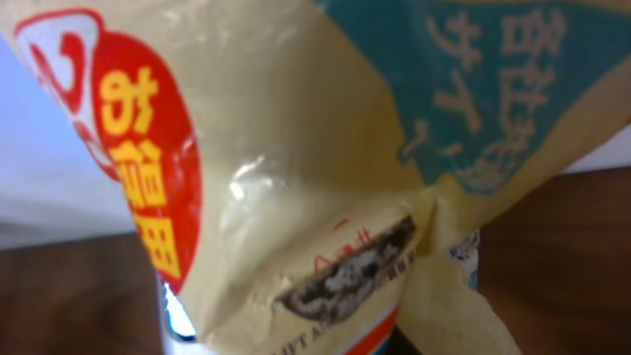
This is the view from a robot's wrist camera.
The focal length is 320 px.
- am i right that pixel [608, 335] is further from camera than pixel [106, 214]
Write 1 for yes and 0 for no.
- 0
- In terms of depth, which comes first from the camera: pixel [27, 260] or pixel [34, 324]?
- pixel [34, 324]
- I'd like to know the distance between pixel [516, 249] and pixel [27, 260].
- 65.9 cm
